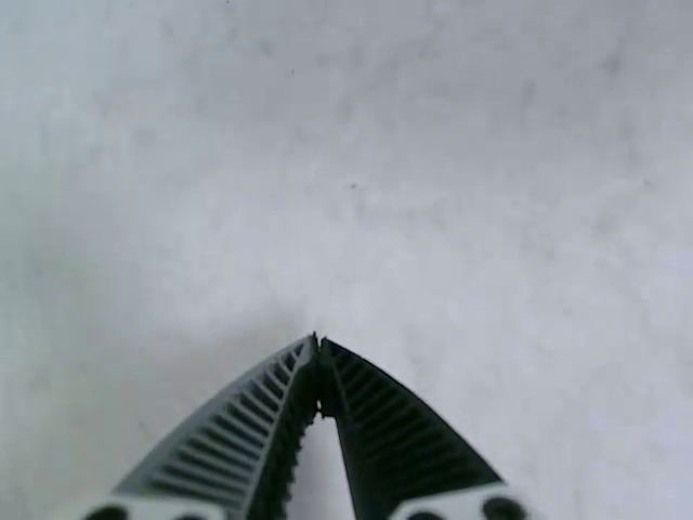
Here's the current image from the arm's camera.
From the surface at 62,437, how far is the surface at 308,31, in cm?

Close to 14.7 cm.

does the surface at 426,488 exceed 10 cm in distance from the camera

no

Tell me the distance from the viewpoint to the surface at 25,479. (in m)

0.145 m.

